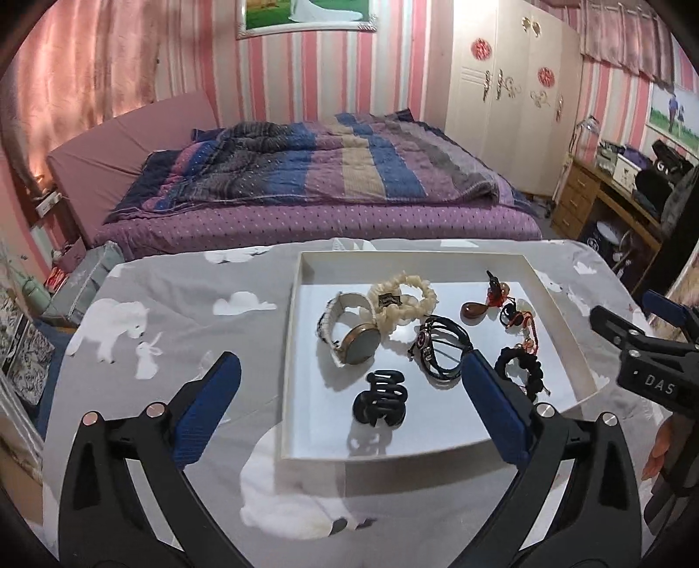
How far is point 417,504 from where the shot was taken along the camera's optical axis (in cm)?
15.7

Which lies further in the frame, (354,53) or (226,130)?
(354,53)

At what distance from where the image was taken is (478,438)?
198 mm

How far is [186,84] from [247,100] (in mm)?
689

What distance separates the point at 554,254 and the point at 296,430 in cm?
52.1

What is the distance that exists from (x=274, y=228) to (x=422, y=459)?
3.035 ft

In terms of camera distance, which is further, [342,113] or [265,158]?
[342,113]

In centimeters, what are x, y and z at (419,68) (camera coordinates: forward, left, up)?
(204.4, -70.6, 211.6)

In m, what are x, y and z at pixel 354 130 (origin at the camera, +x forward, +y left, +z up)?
(1.775, -0.037, 1.088)

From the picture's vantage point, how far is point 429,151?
141.0 centimetres

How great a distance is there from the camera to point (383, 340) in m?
0.280

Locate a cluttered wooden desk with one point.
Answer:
(611,196)

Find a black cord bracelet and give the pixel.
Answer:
(441,349)

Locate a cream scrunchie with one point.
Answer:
(402, 301)

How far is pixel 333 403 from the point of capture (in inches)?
8.96

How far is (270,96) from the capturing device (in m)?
2.184

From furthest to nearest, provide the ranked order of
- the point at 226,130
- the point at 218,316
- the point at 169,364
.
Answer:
the point at 226,130, the point at 218,316, the point at 169,364

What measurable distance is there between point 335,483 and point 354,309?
0.624 feet

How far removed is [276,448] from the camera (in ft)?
0.632

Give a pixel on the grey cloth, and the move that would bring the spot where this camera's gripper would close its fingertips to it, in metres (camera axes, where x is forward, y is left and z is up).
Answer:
(175, 315), offset (0.158, 0.219, -0.012)

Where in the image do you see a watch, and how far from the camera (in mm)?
(355, 342), 237 mm

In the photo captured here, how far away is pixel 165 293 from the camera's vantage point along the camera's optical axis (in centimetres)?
31.2

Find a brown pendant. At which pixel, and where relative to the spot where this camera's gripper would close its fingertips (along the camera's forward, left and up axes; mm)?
[473,311], offset (169, -150, -5)
